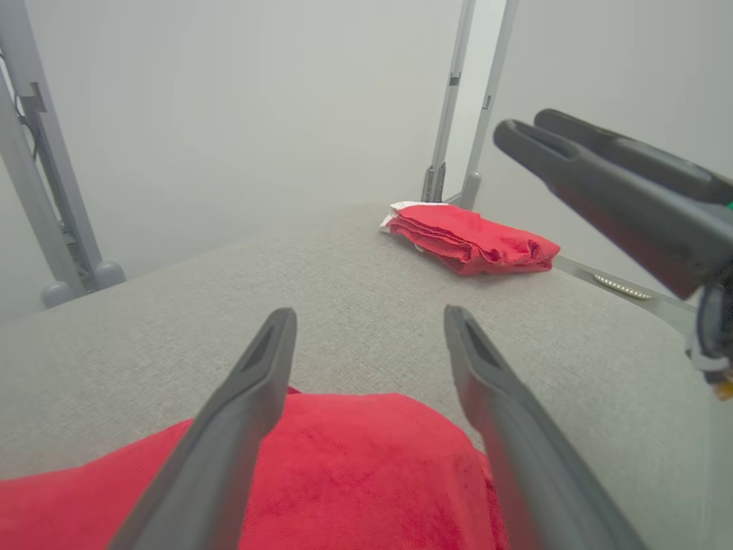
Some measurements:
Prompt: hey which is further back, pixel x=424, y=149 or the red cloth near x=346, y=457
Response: pixel x=424, y=149

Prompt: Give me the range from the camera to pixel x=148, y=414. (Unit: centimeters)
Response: approx. 22.9 centimeters

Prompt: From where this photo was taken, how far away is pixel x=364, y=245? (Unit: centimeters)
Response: approx. 44.2 centimeters

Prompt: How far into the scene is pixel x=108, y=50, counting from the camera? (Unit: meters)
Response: approx. 0.497 meters

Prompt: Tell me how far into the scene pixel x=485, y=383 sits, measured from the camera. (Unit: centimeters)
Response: approx. 7.6 centimeters

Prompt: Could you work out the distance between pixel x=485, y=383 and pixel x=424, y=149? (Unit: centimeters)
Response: approx. 115.1 centimeters

